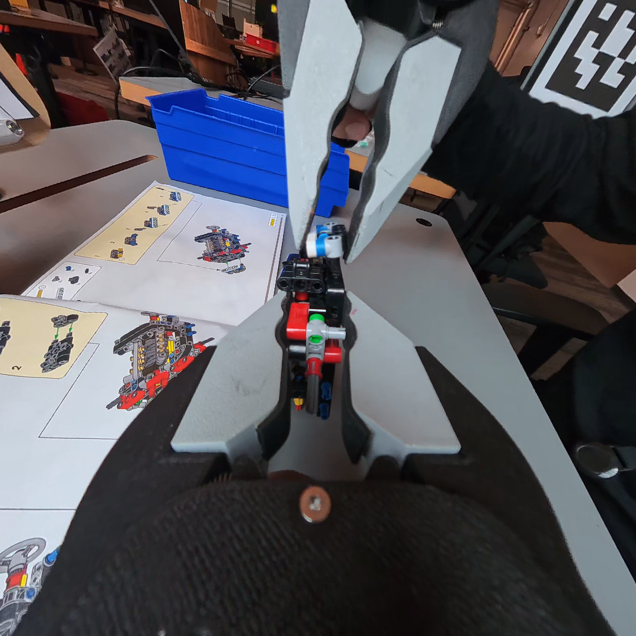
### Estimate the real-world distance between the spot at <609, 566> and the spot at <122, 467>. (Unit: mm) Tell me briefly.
About 286 mm, straight-line.

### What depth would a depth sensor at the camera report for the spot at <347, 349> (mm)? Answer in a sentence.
The spot at <347, 349> sits about 110 mm away.

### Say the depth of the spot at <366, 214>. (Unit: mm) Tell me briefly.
About 127 mm from the camera.

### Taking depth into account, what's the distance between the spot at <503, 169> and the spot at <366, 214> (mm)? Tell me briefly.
232 mm or so.

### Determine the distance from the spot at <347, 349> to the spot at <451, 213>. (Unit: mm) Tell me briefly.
Just about 1430 mm.

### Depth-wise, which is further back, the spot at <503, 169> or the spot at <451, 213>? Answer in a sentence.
That's the spot at <451, 213>.

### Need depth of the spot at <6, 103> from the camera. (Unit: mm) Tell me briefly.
Somewhere near 265 mm.

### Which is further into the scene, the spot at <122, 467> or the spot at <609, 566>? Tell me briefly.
the spot at <609, 566>

